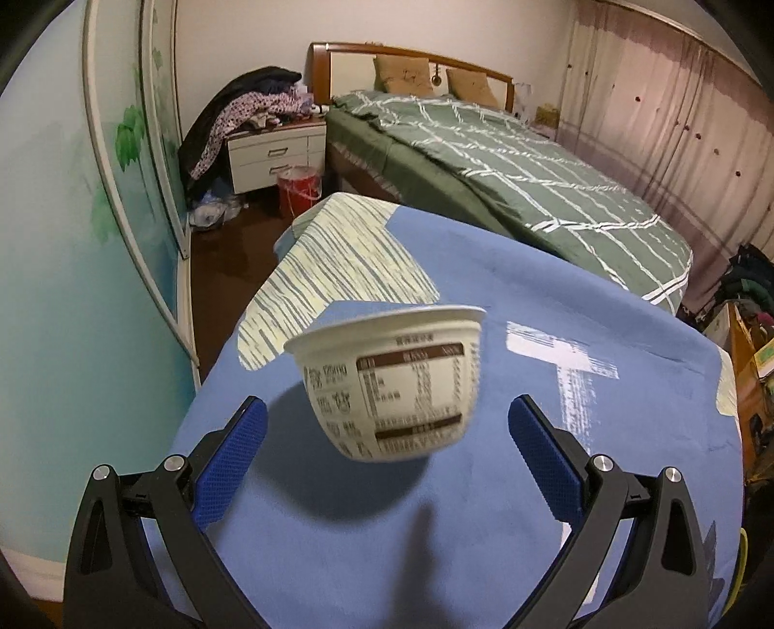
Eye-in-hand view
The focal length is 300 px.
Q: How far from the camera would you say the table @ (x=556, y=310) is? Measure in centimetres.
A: about 22.9 cm
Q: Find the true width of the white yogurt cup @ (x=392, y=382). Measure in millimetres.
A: about 68 mm
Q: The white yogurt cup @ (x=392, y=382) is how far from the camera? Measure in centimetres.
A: about 9.7 cm
